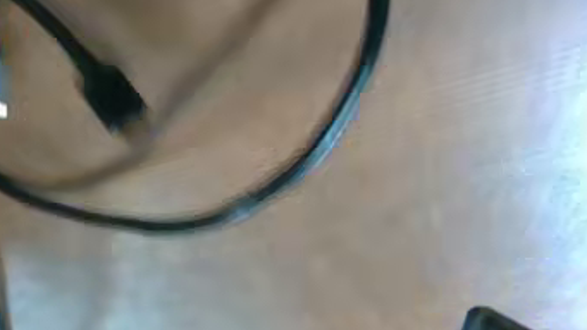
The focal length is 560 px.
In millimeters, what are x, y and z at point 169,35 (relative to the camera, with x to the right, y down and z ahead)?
(-46, -48, 200)

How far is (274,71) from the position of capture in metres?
0.20

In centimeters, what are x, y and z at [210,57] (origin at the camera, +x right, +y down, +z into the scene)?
(-3.1, -4.0, 20.3)

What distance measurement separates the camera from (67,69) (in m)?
0.21

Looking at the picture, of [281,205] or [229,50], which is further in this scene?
[281,205]

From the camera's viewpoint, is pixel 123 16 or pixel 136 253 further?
pixel 136 253

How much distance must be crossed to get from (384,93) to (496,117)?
37 mm

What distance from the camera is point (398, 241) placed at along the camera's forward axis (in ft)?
0.75

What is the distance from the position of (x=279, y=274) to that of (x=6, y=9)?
0.515 ft

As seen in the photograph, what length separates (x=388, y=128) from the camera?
0.683 feet

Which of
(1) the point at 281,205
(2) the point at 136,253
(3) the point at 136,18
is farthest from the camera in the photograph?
(2) the point at 136,253

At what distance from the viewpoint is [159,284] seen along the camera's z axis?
0.26m

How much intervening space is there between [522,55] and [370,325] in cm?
12.4

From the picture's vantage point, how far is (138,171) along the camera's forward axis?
22.9cm

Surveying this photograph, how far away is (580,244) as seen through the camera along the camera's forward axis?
0.22 metres

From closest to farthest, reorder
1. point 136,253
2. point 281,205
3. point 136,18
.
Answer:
point 136,18 < point 281,205 < point 136,253

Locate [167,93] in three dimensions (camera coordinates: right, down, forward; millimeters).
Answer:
(-49, -28, 211)

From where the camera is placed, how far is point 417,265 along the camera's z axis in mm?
233

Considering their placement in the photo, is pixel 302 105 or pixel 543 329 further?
pixel 543 329

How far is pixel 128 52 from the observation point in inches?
8.08

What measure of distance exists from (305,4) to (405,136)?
5.9 centimetres

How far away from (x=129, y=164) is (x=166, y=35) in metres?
0.06

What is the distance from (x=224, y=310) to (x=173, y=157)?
7.8cm
